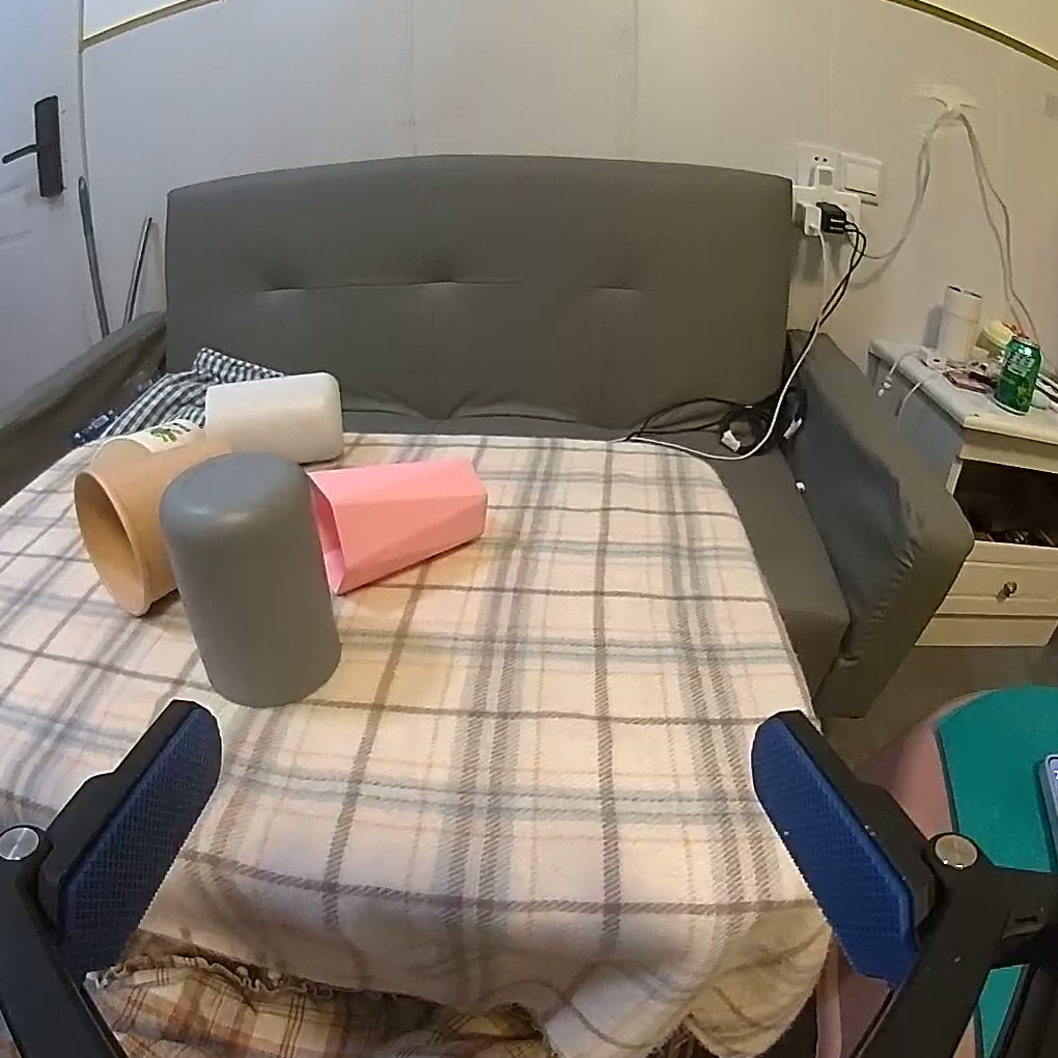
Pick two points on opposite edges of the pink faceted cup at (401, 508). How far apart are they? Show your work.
Actual span ≈ 5.8 cm
Opposite edges: (393, 463), (412, 567)
Span in the image = √((412 - 393)² + (567 - 463)²) = 106 px
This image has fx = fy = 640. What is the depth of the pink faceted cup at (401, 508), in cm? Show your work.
Distance from the camera = focal length · actual span / span in the image = 640 · 5.8 / 106 = 35.0 cm
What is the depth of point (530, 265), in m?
0.97
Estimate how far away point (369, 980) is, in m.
0.22
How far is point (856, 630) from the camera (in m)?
0.65
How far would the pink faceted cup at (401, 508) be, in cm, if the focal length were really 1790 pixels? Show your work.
Distance from the camera = focal length · actual span / span in the image = 1790 · 5.8 / 106 = 97.9 cm
